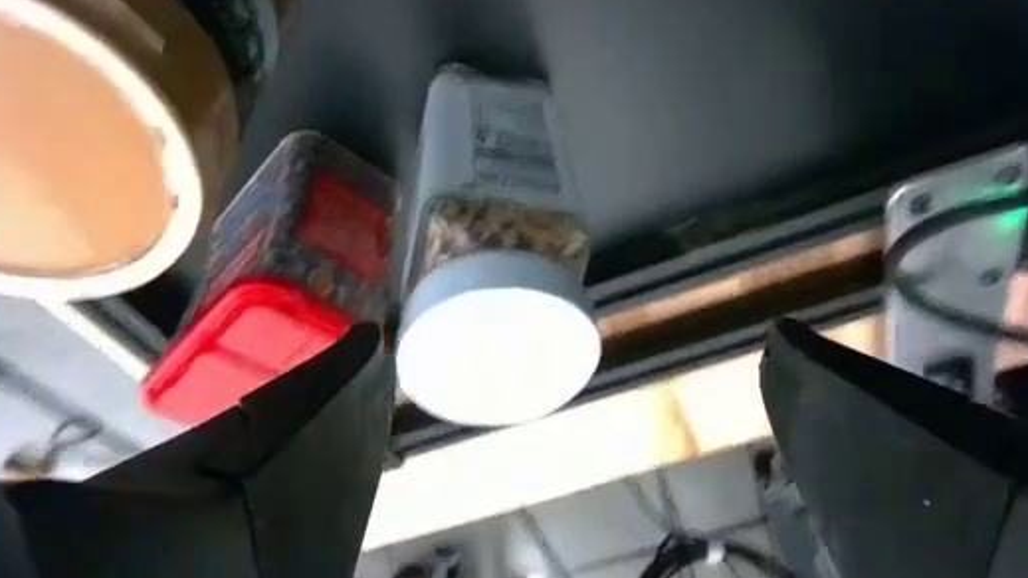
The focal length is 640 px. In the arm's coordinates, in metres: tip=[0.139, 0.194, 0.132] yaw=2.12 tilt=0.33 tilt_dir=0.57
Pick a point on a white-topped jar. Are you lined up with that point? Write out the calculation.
White-topped jar: at (496, 258)
Spot straight below the gripper: (542, 40)
Gap right in the image ≈ -0.014 m
Gap up in the image ≈ -0.015 m
Image right, in the arm's axes = (cos(yaw), sin(yaw)) = (cos(2.12), sin(2.12)) = (-0.522, 0.853)
Image up, in the arm's axes = (-sin(yaw), cos(yaw)) = (-0.853, -0.522)
Move = gap right * image right + gap up * image up = -0.014 * (-0.522, 0.853) + (-0.015) * (-0.853, -0.522) = (0.020, -0.004) m
Target = tip + move = (0.139, 0.194) + (0.020, -0.004) = (0.159, 0.190) m
Length of the move = sqrt(0.020^2 + (-0.004)^2) = 0.02040 m
Lined up (within 0.02 m)? 0.02040 >= 0.02, so no
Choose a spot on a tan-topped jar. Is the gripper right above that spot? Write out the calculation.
Tan-topped jar: at (24, 131)
Spot straight below the gripper: (542, 40)
Gap right in the image ≈ -0.098 m
Gap up in the image ≈ 0.030 m (measured in the arm's xy plane; from this camera angle, the point appears below the landing spot)
Image right, in the arm's axes = (cos(yaw), sin(yaw)) = (cos(2.12), sin(2.12)) = (-0.522, 0.853)
Image up, in the arm's axes = (-sin(yaw), cos(yaw)) = (-0.853, -0.522)
Move = gap right * image right + gap up * image up = -0.098 * (-0.522, 0.853) + 0.030 * (-0.853, -0.522) = (0.026, -0.099) m
Target = tip + move = (0.139, 0.194) + (0.026, -0.099) = (0.165, 0.095) m
Length of the move = sqrt(0.026^2 + (-0.099)^2) = 0.102 m
Lined up (within 0.02 m)? 0.102 >= 0.02, so no
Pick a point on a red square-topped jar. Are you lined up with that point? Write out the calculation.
Red square-topped jar: at (274, 286)
Spot straight below the gripper: (542, 40)
Gap right in the image ≈ -0.077 m
Gap up in the image ≈ -0.035 m
Image right, in the arm's axes = (cos(yaw), sin(yaw)) = (cos(2.12), sin(2.12)) = (-0.522, 0.853)
Image up, in the arm's axes = (-sin(yaw), cos(yaw)) = (-0.853, -0.522)
Move = gap right * image right + gap up * image up = -0.077 * (-0.522, 0.853) + (-0.035) * (-0.853, -0.522) = (0.070, -0.047) m
Target = tip + move = (0.139, 0.194) + (0.070, -0.047) = (0.209, 0.147) m
Length of the move = sqrt(0.070^2 + (-0.047)^2) = 0.084 m
Lined up (within 0.02 m)? 0.084 >= 0.02, so no
